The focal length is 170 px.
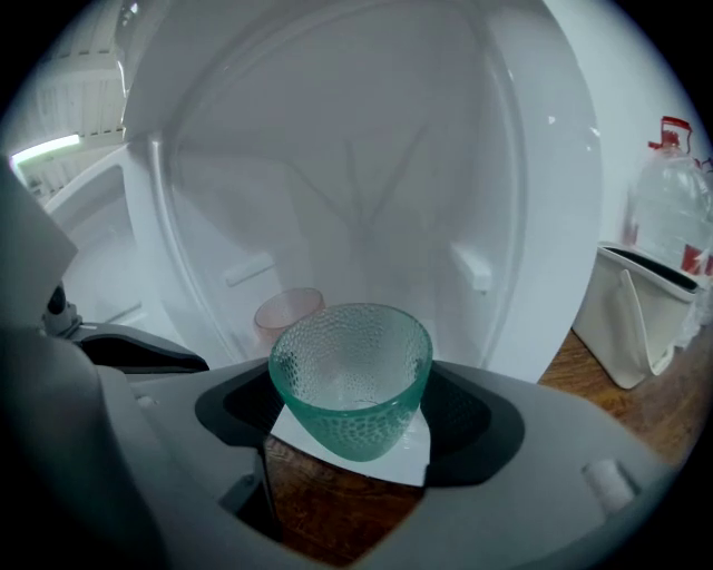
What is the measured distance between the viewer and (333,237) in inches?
9.65

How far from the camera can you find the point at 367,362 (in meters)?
0.10

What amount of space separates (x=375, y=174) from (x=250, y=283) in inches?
8.09

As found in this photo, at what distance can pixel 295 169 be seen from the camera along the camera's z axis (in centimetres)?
21.5

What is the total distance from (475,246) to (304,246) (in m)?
0.24

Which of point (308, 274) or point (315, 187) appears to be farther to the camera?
point (308, 274)

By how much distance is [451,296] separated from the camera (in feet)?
0.69

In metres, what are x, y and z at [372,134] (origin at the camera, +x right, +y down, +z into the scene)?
(0.022, -0.176, 0.165)

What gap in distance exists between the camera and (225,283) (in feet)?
0.52

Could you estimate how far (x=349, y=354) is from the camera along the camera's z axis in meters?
0.10

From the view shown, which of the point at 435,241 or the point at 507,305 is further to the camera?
the point at 435,241

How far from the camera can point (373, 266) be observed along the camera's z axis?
24.4 centimetres

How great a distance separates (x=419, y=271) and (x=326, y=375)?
0.591 ft

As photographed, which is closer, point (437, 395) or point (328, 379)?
point (437, 395)

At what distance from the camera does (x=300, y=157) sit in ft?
0.67

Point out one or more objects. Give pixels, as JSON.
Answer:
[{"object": "green dimpled glass cup", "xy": [351, 374]}]

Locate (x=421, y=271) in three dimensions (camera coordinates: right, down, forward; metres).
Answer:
(0.093, -0.011, 0.221)

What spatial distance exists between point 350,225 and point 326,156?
101mm
